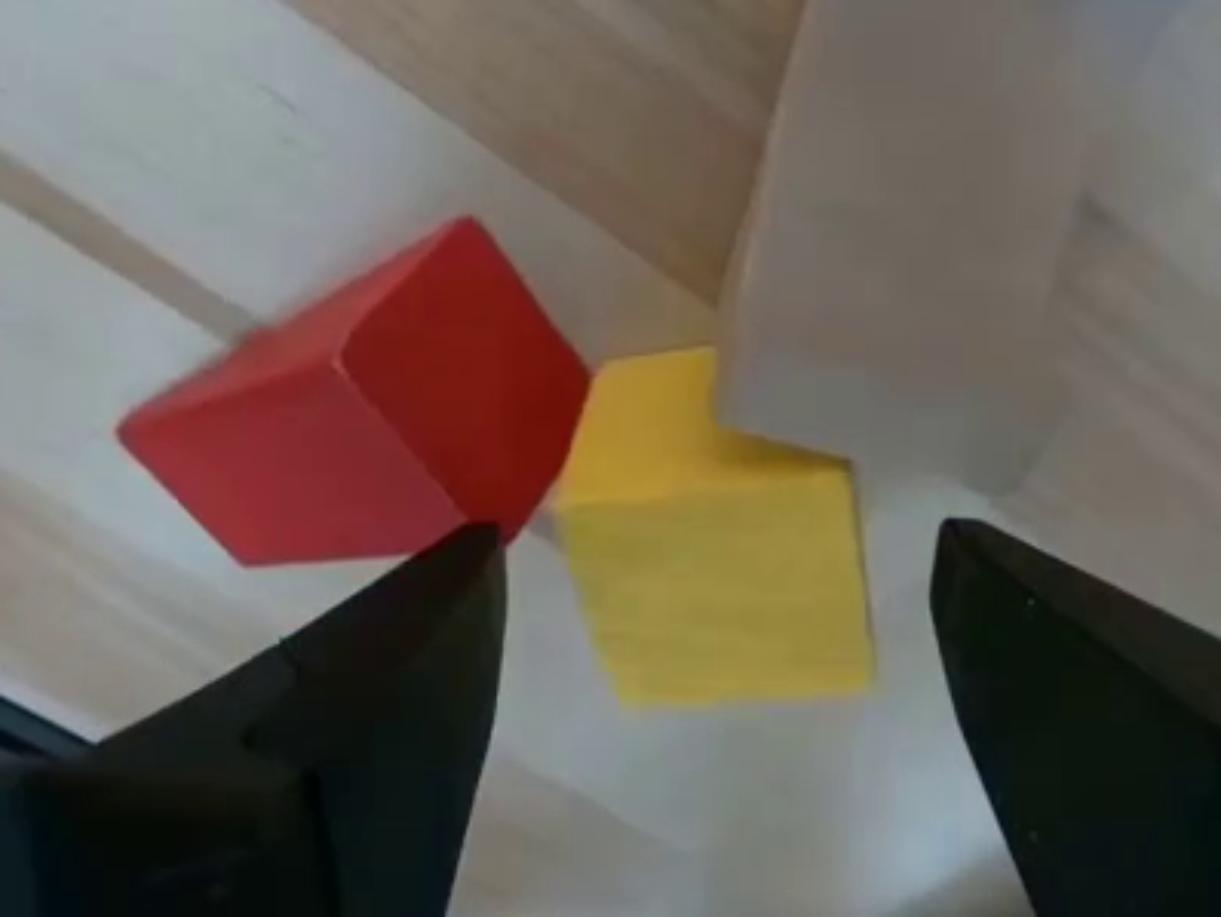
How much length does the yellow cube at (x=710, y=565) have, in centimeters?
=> Probably 4.1 cm.
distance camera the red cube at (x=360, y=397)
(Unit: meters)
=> Roughly 0.100 m from the viewpoint.
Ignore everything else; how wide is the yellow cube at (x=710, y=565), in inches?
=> About 1.2 in.
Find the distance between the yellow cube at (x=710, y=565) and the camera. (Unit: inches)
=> Roughly 4.0 in.
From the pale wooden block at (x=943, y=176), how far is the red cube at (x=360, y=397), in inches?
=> That's roughly 2.3 in.
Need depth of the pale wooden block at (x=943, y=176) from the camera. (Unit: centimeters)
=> Approximately 8.9 cm.
